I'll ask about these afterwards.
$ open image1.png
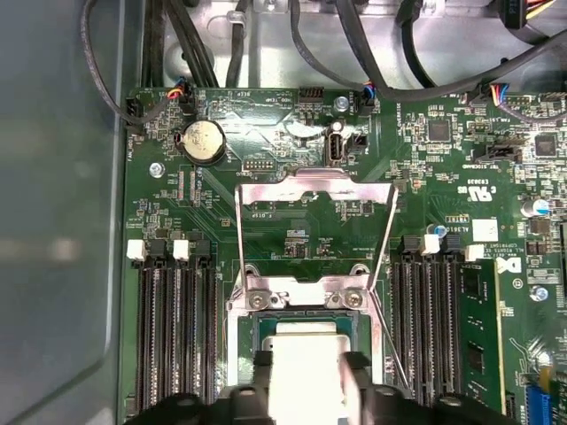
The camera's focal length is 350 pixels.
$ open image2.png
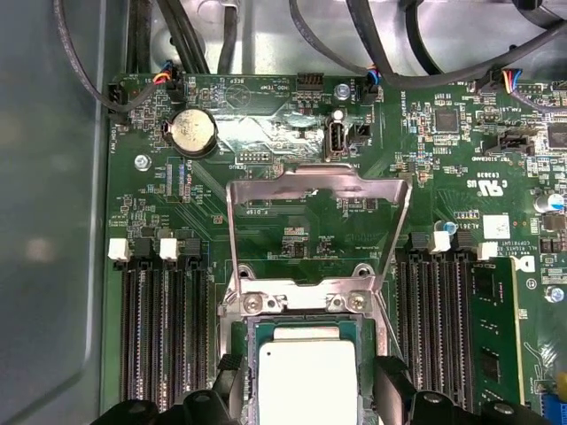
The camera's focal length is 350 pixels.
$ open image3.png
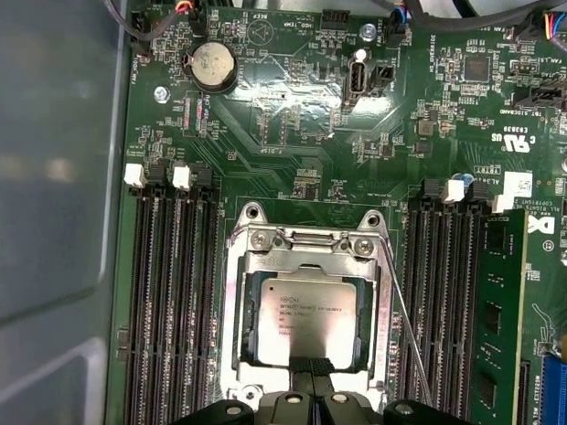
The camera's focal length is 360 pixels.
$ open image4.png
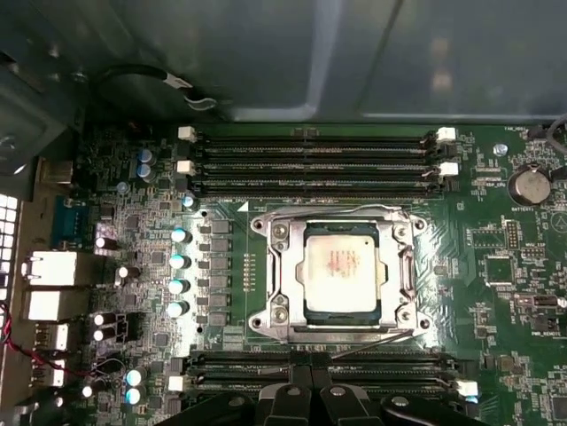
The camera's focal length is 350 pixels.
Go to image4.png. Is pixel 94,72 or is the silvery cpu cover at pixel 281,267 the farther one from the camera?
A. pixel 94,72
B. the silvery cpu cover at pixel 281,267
B. the silvery cpu cover at pixel 281,267
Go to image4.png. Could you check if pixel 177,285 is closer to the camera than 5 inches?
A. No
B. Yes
A. No
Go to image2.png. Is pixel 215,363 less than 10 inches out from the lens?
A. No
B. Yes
B. Yes
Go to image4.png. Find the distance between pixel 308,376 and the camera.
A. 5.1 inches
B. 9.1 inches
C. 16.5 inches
A. 5.1 inches
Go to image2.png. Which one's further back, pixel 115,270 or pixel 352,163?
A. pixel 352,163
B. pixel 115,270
A. pixel 352,163
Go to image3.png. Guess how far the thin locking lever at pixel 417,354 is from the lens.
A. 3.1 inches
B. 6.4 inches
B. 6.4 inches
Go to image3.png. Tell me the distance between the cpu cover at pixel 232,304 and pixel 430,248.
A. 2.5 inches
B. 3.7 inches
B. 3.7 inches
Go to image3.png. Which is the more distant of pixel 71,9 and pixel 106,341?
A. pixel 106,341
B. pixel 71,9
A. pixel 106,341
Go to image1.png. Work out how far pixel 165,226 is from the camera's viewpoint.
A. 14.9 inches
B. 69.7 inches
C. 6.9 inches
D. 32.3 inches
C. 6.9 inches
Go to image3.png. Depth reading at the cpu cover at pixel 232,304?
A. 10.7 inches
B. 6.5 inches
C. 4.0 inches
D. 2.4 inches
B. 6.5 inches
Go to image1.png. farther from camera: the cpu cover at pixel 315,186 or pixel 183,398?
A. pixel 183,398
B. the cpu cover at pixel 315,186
B. the cpu cover at pixel 315,186
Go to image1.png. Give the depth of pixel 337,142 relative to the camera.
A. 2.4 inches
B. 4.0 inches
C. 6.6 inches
C. 6.6 inches
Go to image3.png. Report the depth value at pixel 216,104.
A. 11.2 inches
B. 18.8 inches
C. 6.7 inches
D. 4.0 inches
C. 6.7 inches
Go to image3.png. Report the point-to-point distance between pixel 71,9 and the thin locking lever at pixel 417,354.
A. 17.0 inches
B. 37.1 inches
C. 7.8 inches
C. 7.8 inches
